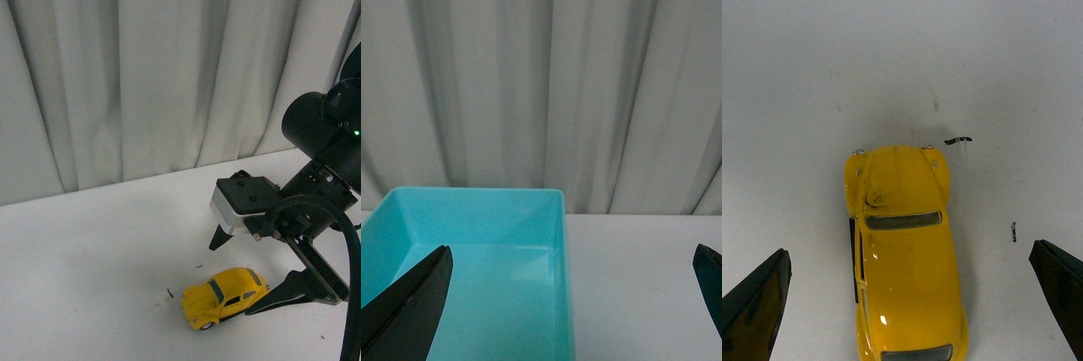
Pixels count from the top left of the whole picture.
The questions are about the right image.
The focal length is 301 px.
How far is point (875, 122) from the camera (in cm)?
15.3
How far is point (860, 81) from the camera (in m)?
0.158
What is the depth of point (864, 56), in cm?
16.2
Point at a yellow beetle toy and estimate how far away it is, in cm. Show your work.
Location: (903, 248)
Endpoints: (853, 259), (954, 250)
Size in pixels = sqrt((954 - 853)^2 + (259 - 250)^2) = 101 px
Physical size: about 4.0 cm
Depth = focal length * physical size / size in pixels = 301 * 4.0 / 101 = 11.9 cm
